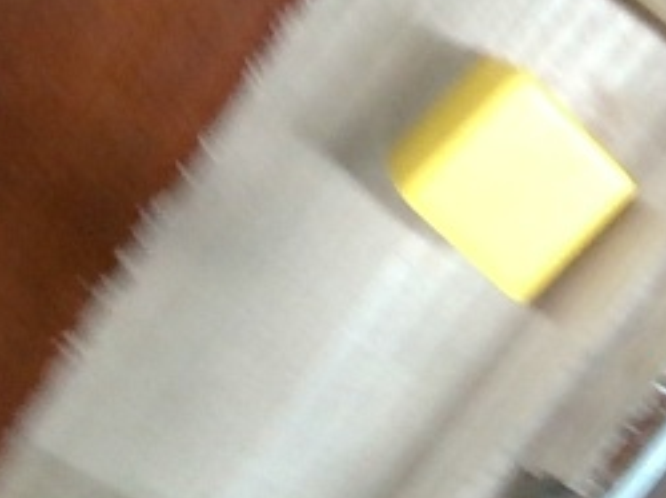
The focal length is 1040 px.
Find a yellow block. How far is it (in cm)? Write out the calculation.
Pixel: (502, 169)
Opposite edges: (436, 104), (581, 249)
Span in the image = √((581 - 436)² + (249 - 104)²) = 205 px
Physical span ≈ 6.1 cm
Depth = focal length × physical span / span in the image = 1040 × 6.1 / 205 = 30.9 cm
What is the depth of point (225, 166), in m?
0.338
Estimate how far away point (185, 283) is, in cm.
34.7
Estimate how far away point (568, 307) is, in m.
0.350
